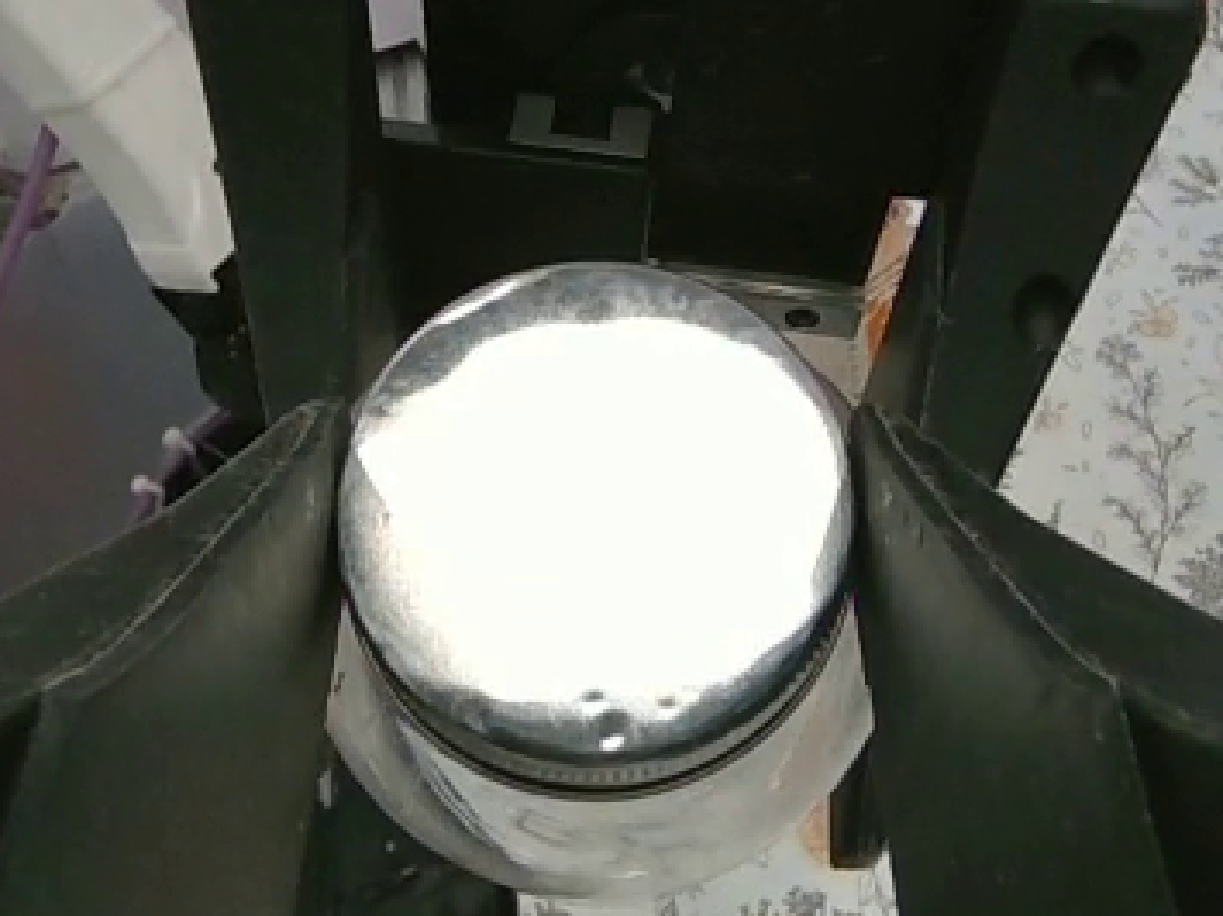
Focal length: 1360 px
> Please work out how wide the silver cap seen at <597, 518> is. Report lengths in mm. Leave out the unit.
49
